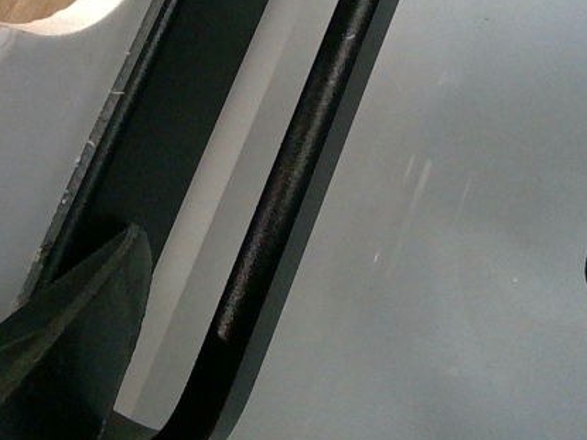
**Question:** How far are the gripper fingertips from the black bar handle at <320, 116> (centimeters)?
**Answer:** 2.8

